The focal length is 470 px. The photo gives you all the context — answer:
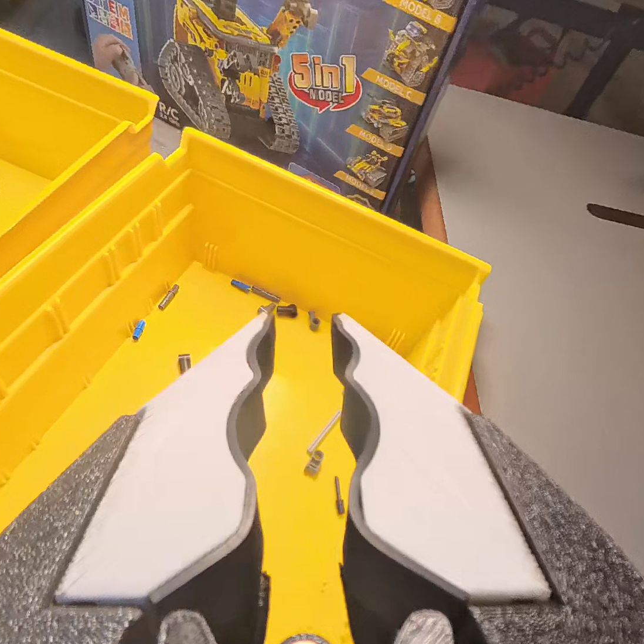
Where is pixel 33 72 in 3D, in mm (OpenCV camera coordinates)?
(-197, -166, 335)

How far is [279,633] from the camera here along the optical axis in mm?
232

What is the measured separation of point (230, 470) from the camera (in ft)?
0.259

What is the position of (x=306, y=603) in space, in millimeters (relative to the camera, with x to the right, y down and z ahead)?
(-8, 156, 244)

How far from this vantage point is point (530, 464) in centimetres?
8.2

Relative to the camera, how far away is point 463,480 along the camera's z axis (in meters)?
0.078

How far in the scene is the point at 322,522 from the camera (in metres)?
0.273

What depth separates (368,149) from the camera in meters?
0.394

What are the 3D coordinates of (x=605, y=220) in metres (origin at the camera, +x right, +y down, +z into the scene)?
(0.259, -0.088, 0.449)

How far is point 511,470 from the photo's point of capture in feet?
0.264

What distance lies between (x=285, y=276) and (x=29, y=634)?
0.310 meters

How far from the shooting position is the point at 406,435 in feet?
0.290

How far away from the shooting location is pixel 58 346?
25.2cm
